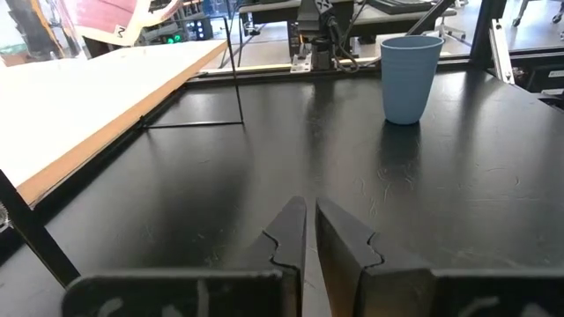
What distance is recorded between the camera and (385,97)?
45.9 cm

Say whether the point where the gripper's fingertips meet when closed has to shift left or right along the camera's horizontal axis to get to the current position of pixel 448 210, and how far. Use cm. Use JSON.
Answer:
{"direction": "right", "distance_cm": 16.0}

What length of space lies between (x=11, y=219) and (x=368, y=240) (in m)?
0.170

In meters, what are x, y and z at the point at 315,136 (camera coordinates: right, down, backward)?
(0.050, -0.040, -0.464)

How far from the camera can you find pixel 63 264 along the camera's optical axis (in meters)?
0.165

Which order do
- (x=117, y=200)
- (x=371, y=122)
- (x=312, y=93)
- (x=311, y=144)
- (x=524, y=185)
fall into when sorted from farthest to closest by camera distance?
1. (x=312, y=93)
2. (x=371, y=122)
3. (x=311, y=144)
4. (x=117, y=200)
5. (x=524, y=185)

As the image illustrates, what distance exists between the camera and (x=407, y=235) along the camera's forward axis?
0.273m

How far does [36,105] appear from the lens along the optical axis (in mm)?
255

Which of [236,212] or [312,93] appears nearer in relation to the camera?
[236,212]

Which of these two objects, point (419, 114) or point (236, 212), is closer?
point (236, 212)

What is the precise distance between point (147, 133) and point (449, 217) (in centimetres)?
50.2

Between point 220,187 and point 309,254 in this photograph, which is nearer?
point 309,254

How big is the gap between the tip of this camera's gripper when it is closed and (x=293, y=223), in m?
0.029

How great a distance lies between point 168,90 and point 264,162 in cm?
16.6

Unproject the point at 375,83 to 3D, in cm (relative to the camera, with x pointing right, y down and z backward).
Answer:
(20.8, -17.6, -64.5)

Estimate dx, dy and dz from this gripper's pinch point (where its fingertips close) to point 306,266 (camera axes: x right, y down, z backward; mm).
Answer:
(9, 75, -145)

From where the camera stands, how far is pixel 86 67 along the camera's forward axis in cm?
38.4

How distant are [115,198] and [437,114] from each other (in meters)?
0.512

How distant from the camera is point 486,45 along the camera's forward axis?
630mm

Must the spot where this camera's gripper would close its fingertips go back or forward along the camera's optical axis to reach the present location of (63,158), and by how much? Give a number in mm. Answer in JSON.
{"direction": "forward", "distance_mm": 61}

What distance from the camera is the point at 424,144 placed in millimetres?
408

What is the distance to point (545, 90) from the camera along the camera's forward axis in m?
0.678

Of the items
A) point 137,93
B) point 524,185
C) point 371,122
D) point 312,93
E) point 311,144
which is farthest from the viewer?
point 312,93

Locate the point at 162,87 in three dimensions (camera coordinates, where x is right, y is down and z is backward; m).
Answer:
(-0.120, -0.072, -0.279)

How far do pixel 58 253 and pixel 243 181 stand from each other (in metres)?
0.228

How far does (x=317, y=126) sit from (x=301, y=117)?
50 millimetres

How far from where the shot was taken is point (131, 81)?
0.969 feet
